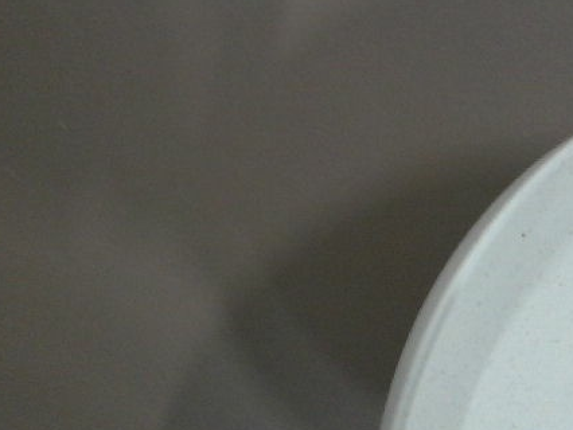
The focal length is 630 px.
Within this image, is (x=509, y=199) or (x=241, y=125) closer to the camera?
(x=509, y=199)

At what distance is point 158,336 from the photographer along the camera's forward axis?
212 millimetres

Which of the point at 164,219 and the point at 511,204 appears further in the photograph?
the point at 164,219

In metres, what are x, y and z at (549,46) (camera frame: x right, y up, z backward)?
(0.088, 0.057, -0.202)

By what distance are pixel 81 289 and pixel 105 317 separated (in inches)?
0.48

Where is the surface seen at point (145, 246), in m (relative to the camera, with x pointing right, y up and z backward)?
(-0.045, -0.010, -0.204)

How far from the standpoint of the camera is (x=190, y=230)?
204 mm

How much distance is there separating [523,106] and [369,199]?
0.202 feet

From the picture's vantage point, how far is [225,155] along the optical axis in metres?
0.200

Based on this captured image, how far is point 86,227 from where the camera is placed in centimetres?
20.1

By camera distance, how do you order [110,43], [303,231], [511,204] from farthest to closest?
[303,231] → [110,43] → [511,204]

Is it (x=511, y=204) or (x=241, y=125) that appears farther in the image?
(x=241, y=125)

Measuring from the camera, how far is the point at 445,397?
167 mm

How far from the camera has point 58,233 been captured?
20.1 cm

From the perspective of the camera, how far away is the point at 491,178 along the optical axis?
8.31 inches

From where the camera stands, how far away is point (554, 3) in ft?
0.648

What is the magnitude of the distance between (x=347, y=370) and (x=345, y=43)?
0.369 feet

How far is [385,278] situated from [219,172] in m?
0.067

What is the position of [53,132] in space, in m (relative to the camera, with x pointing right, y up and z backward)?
(-0.070, 0.025, -0.193)

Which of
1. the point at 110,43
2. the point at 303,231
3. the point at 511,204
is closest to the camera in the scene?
the point at 511,204

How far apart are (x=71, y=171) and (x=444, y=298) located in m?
0.118

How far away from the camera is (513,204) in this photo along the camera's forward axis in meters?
0.164
